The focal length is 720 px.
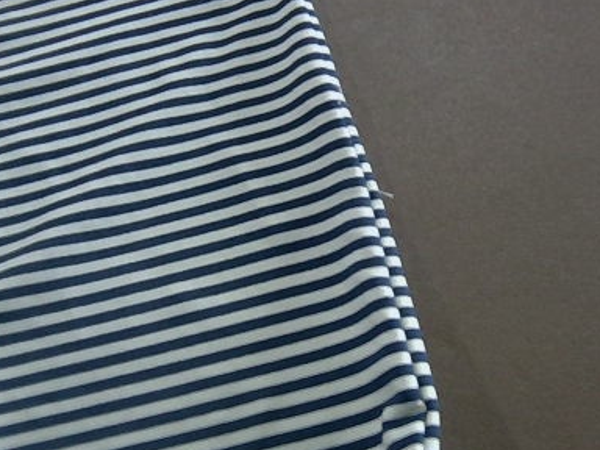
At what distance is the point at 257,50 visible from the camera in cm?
23.5

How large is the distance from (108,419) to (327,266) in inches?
2.75

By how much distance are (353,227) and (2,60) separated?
0.460 feet

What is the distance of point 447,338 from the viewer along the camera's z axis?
0.615 ft

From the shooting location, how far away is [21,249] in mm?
217

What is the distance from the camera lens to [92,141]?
0.23m

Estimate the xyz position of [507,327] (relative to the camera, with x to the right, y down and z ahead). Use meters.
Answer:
(0.054, 0.027, 0.186)

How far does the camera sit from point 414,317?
0.616ft

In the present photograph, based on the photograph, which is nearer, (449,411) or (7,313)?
(449,411)

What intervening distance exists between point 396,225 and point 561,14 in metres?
0.09

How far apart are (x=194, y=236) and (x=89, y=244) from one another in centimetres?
3.0

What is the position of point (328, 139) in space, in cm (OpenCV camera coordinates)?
(0.9, -2.5, 21.1)

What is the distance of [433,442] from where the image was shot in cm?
17.0

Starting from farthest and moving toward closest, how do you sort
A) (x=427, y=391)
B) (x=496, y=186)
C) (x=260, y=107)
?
(x=260, y=107) → (x=496, y=186) → (x=427, y=391)

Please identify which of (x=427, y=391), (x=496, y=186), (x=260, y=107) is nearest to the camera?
(x=427, y=391)

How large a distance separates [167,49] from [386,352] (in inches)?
4.99

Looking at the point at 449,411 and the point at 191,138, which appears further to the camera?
the point at 191,138

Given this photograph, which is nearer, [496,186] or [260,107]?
[496,186]

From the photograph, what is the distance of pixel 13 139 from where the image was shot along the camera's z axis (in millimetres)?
237

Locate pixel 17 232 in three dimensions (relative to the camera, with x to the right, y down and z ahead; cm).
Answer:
(-8.3, 0.2, 22.2)

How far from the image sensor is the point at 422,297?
0.634 ft

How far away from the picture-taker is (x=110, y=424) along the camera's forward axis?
19.2 cm
